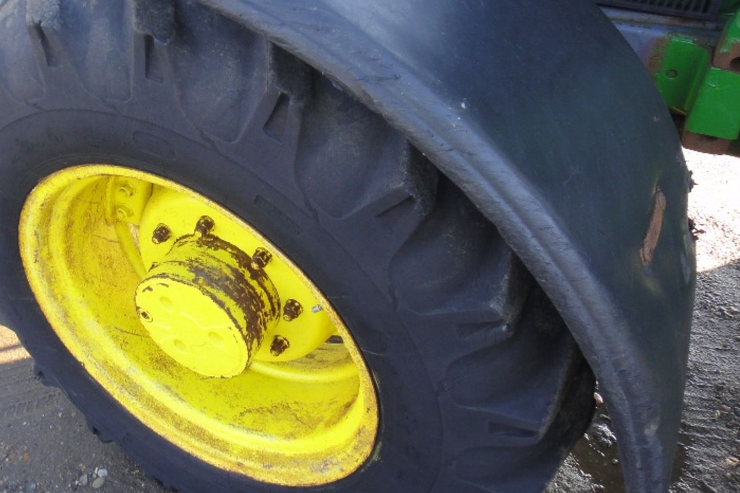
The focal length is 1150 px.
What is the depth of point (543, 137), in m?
1.400
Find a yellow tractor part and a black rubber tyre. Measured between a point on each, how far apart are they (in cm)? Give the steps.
Yellow tractor part: at (196, 324), depth: about 177.7 cm
Black rubber tyre: at (320, 214), depth: about 146.3 cm
Offset in the image plane: about 24.7 cm
Depth offset = 177.7 - 146.3 = 31.4 cm
Total distance = sqrt(offset in the image plane^2 + depth offset^2) = sqrt(24.7^2 + 31.4^2) = 40.0 cm
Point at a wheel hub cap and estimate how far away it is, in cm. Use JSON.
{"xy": [207, 305], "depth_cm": 174.7}
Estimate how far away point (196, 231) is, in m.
1.835
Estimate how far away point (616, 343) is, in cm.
136.5
